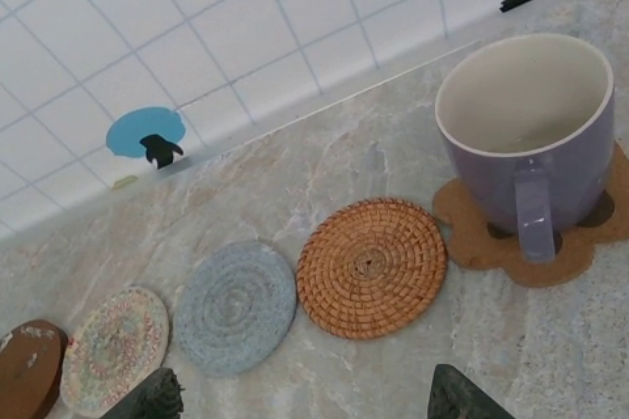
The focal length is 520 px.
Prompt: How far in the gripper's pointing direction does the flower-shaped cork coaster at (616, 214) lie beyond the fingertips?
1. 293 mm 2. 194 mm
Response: 2.

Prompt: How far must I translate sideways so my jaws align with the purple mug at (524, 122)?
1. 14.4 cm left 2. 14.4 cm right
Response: 2.

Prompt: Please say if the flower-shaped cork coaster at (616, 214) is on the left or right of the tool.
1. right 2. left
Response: 1.

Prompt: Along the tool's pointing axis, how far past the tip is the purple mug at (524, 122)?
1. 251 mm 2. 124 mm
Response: 1.

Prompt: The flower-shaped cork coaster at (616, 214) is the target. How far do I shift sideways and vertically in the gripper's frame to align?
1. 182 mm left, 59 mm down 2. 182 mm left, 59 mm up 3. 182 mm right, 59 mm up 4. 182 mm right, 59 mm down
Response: 4.

